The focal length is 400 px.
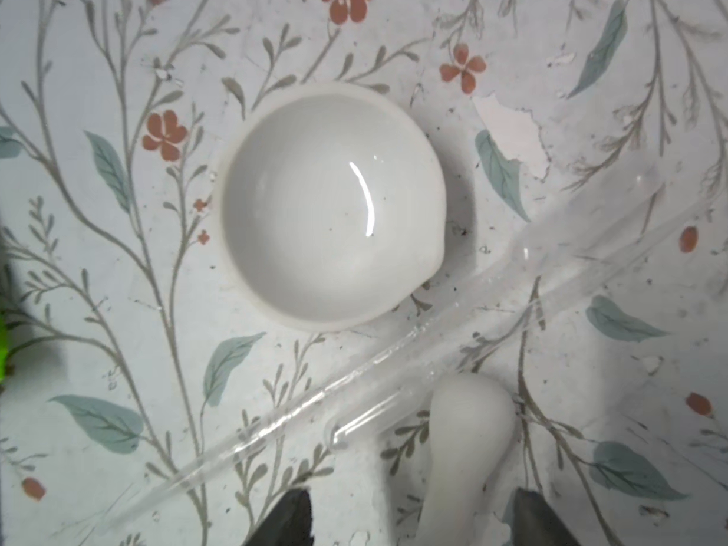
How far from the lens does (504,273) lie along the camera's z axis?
0.411 ft

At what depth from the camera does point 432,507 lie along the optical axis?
11.9 cm

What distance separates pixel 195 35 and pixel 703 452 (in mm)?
213

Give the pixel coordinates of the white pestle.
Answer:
[470, 419]

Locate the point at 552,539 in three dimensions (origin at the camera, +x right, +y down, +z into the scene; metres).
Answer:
(0.036, 0.047, 0.069)

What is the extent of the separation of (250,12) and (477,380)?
0.139 meters

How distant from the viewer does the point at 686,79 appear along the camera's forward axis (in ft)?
0.392

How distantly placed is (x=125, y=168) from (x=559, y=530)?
0.535 feet

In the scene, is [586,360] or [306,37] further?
[306,37]

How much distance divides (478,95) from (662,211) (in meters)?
0.070

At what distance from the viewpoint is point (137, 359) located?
144 mm

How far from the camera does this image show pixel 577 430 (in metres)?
0.118

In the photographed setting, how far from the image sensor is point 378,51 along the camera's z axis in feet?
0.450

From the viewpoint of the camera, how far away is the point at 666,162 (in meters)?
0.119

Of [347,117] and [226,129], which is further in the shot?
[226,129]

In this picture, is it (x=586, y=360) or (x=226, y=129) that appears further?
(x=226, y=129)

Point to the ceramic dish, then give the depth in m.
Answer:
(331, 207), 0.135 m

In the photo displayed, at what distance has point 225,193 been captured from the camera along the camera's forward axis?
0.389 feet

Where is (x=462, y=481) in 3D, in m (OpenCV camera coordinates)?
(0.030, 0.059, 0.115)
